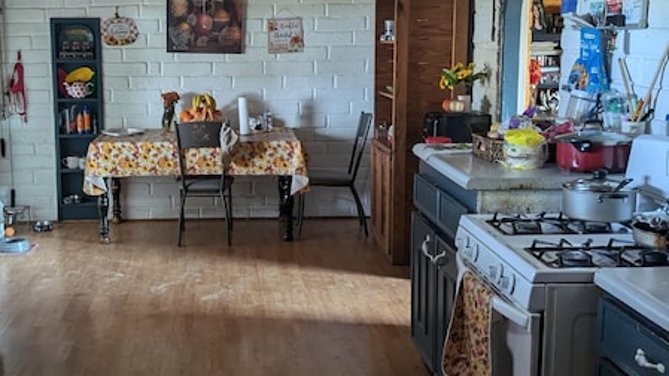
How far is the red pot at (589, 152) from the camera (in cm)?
320.9
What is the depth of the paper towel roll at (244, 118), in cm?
659.2
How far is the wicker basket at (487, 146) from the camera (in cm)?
355.9
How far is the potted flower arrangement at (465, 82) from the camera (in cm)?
521.1
